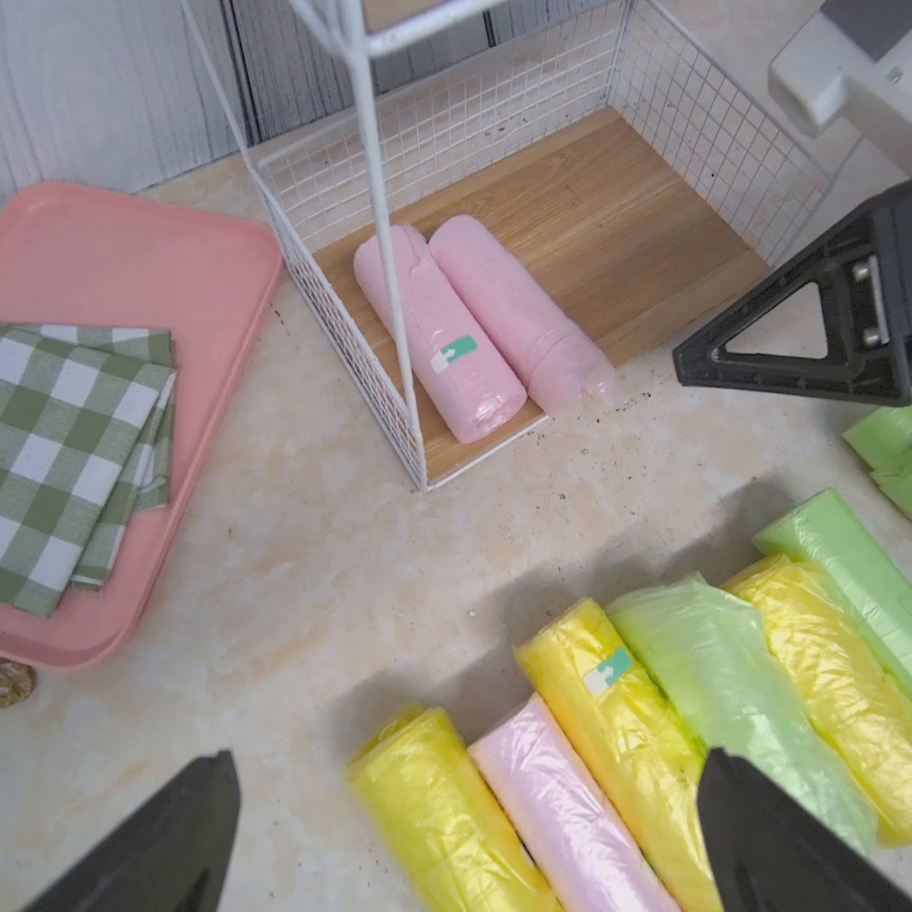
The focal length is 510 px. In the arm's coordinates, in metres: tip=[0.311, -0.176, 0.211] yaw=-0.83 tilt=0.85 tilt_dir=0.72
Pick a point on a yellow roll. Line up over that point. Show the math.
Yellow roll: at (909, 774)
Going straight down, the gripper lands at: (448, 729)
Gap right in the image: about 0.210 m
Gap up in the image: about -0.018 m
Image right, in the arm's axes = (cos(yaw), sin(yaw)) = (cos(-0.83), sin(-0.83)) = (0.675, -0.738)
Image up, in the arm's axes = (-sin(yaw), cos(yaw)) = (0.738, 0.675)
Move = gap right * image right + gap up * image up = 0.210 * (0.675, -0.738) + (-0.018) * (0.738, 0.675) = (0.128, -0.167) m
Goal = tip + move = (0.311, -0.176) + (0.128, -0.167) = (0.439, -0.343) m
Distance to move = sqrt(0.128^2 + (-0.167)^2) = 0.210 m
Lined up to begin with (within 0.02 m)? 0.210 >= 0.02, so no
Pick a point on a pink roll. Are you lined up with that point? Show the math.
Pink roll: at (554, 802)
Going straight down, the gripper lands at: (448, 729)
Gap right in the image: about 0.048 m
Gap up in the image: about -0.028 m
Image right, in the arm's axes = (cos(yaw), sin(yaw)) = (cos(-0.83), sin(-0.83)) = (0.675, -0.738)
Image up, in the arm's axes = (-sin(yaw), cos(yaw)) = (0.738, 0.675)
Move = gap right * image right + gap up * image up = 0.048 * (0.675, -0.738) + (-0.028) * (0.738, 0.675) = (0.012, -0.054) m
Goal = tip + move = (0.311, -0.176) + (0.012, -0.054) = (0.323, -0.230) m
Distance to move = sqrt(0.012^2 + (-0.054)^2) = 0.055 m
Lined up (within 0.02 m)? 0.055 >= 0.02, so no
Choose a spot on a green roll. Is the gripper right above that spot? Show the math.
Green roll: at (818, 533)
Going straight down, the gripper lands at: (448, 729)
Gap right in the image: about 0.198 m
Gap up in the image: about 0.090 m
Image right, in the arm's axes = (cos(yaw), sin(yaw)) = (cos(-0.83), sin(-0.83)) = (0.675, -0.738)
Image up, in the arm's axes = (-sin(yaw), cos(yaw)) = (0.738, 0.675)
Move = gap right * image right + gap up * image up = 0.198 * (0.675, -0.738) + 0.090 * (0.738, 0.675) = (0.200, -0.085) m
Goal = tip + move = (0.311, -0.176) + (0.200, -0.085) = (0.511, -0.261) m
Distance to move = sqrt(0.200^2 + (-0.085)^2) = 0.217 m
Lined up (within 0.02 m)? 0.217 >= 0.02, so no
